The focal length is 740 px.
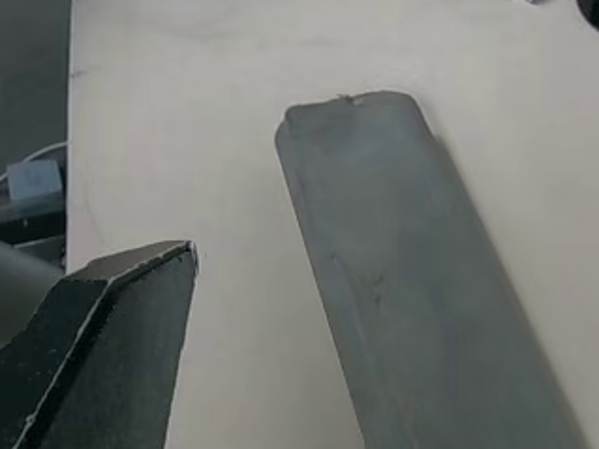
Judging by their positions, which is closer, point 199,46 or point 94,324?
point 94,324

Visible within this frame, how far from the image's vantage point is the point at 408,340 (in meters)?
0.230

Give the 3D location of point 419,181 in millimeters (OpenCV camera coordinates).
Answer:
(43, -15, 262)

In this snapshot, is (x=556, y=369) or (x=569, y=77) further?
(x=569, y=77)

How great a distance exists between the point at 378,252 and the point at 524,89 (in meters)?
0.110

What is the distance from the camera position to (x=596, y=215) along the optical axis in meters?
0.267

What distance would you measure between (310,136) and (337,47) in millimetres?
62

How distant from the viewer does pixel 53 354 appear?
0.235 ft

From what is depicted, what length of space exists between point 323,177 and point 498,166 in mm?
69

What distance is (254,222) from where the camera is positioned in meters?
0.264

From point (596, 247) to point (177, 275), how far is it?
199mm

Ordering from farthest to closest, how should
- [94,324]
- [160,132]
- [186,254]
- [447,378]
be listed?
[160,132]
[447,378]
[186,254]
[94,324]

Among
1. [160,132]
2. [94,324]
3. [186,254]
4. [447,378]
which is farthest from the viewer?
[160,132]

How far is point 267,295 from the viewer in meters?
0.247

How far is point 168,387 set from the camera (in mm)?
97

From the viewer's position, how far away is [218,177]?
0.276 metres

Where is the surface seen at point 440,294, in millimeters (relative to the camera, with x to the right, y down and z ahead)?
(46, 22, 239)

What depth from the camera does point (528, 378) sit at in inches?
8.74

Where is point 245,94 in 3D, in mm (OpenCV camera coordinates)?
(-22, -53, 300)

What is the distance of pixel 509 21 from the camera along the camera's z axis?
326 millimetres

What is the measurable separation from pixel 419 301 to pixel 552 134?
10.1cm

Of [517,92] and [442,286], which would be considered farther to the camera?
[517,92]

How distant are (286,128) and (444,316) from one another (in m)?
0.092
